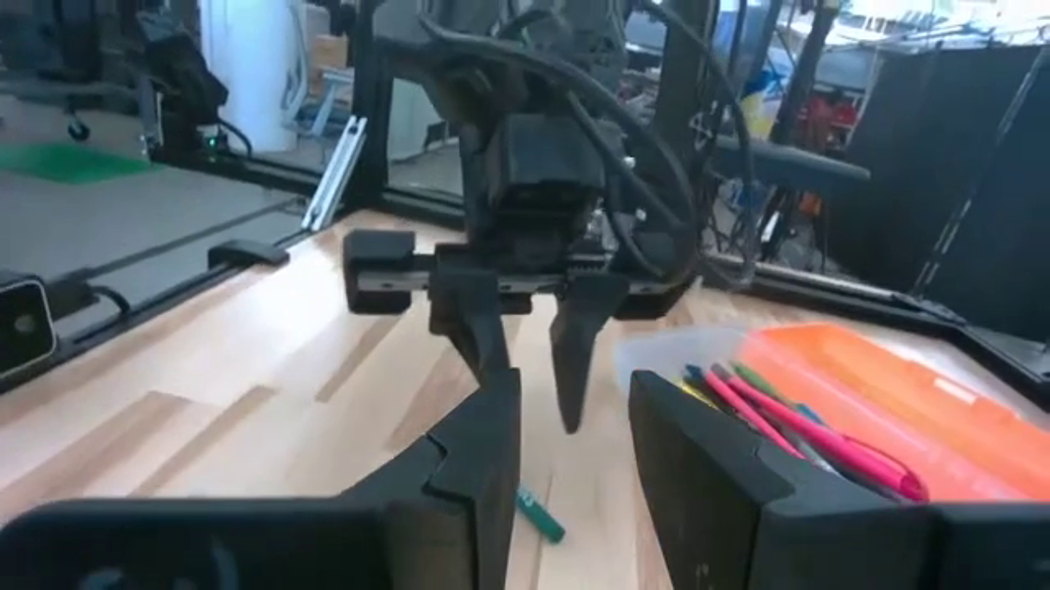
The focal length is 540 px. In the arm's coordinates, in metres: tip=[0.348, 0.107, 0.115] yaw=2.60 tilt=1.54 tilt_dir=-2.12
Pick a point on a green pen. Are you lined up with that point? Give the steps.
Green pen: pixel (552, 531)
Where the gripper would land, going straight down: below the picture
Gap right in the picture ≈ 0.032 m
Gap up in the picture ≈ 0.093 m
Picture right, in the arm's axes = (cos(yaw), sin(yaw)) = (cos(2.60), sin(2.60)) = (-0.857, 0.516)
Picture up, in the arm's axes = (-sin(yaw), cos(yaw)) = (-0.516, -0.857)
Move = gap right · picture right + gap up · picture up = 0.032 · (-0.857, 0.516) + 0.093 · (-0.516, -0.857) = (-0.075, -0.063) m
Target = tip + move = (0.348, 0.107) + (-0.075, -0.063) = (0.273, 0.044) m
Distance to move = √((-0.075)² + (-0.063)²) = 0.098 m
Lined up (within 0.02 m)? 0.098 ≥ 0.02, so no
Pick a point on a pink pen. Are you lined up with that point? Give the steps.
Pink pen: pixel (858, 458)
Where the gripper would land, going straight down: below the picture
Gap right in the picture ≈ 0.205 m
Gap up in the picture ≈ 0.150 m
Picture right, in the arm's axes = (cos(yaw), sin(yaw)) = (cos(2.60), sin(2.60)) = (-0.857, 0.516)
Picture up, in the arm's axes = (-sin(yaw), cos(yaw)) = (-0.516, -0.857)
Move = gap right · picture right + gap up · picture up = 0.205 · (-0.857, 0.516) + 0.150 · (-0.516, -0.857) = (-0.253, -0.023) m
Target = tip + move = (0.348, 0.107) + (-0.253, -0.023) = (0.095, 0.084) m
Distance to move = √((-0.253)² + (-0.023)²) = 0.254 m
Lined up (within 0.02 m)? 0.254 ≥ 0.02, so no
